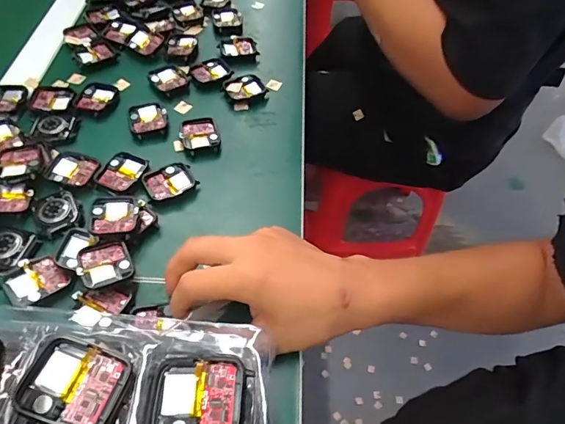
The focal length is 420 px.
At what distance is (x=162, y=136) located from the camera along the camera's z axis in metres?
0.424

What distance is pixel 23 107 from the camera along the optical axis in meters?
0.428

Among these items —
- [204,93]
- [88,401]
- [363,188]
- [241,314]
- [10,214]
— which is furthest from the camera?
[363,188]

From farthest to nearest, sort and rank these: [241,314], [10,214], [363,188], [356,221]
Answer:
[356,221] → [363,188] → [10,214] → [241,314]

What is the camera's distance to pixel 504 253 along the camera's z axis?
15.65 inches

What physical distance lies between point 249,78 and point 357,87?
0.300 meters

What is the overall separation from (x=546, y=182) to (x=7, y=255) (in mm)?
1622

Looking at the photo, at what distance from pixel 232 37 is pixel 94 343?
0.419m

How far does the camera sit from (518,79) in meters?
0.435

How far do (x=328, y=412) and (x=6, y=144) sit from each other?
82.2 centimetres

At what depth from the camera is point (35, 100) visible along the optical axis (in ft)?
1.429

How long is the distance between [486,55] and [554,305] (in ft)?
0.811

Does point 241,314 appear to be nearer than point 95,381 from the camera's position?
No

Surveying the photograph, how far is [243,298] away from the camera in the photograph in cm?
27.4

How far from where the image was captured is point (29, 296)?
0.311m

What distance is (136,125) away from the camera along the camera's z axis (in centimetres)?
42.5

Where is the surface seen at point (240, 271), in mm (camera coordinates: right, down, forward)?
(-27, 39, 274)

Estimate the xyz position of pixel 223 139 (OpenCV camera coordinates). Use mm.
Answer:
(-59, -72, 421)

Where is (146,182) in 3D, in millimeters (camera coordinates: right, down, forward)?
(-124, -27, 383)

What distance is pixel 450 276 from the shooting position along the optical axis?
1.141ft

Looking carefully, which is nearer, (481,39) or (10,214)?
(10,214)

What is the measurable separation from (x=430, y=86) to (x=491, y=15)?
0.084 metres

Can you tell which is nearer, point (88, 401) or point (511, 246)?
point (88, 401)
